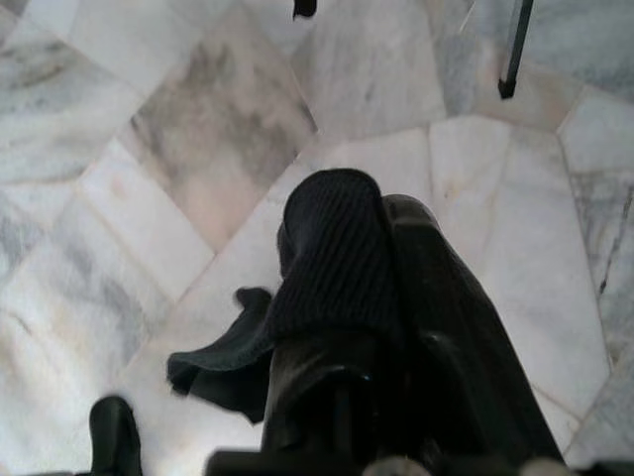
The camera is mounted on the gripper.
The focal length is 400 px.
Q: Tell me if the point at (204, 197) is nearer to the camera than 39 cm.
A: no
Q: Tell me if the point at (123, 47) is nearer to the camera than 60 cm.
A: no
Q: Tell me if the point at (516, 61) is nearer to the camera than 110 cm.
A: yes
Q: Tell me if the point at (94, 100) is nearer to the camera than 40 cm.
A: no
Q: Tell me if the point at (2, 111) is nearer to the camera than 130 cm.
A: yes
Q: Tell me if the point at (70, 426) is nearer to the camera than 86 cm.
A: yes
